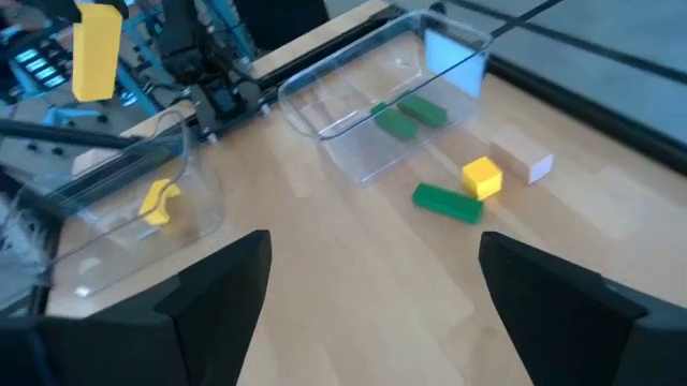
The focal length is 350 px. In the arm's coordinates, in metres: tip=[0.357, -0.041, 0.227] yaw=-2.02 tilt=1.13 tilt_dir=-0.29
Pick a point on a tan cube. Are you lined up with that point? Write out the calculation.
Tan cube: pixel (527, 162)
Going straight down, the gripper lands: below the image
Offset right in the image ≈ 0.129 m
Offset up in the image ≈ 0.205 m
Image right, in the arm's axes = (cos(yaw), sin(yaw)) = (cos(-2.02), sin(-2.02)) = (-0.434, -0.901)
Image up, in the arm's axes = (-sin(yaw), cos(yaw)) = (0.901, -0.434)
Move = offset right × image right + offset up × image up = 0.129 × (-0.434, -0.901) + 0.205 × (0.901, -0.434) = (0.129, -0.205) m
Goal = tip + move = (0.357, -0.041) + (0.129, -0.205) = (0.486, -0.246) m
Length of the move = √(0.129² + (-0.205)²) = 0.242 m
Lined up (within 0.02 m)? 0.242 ≥ 0.02, so no
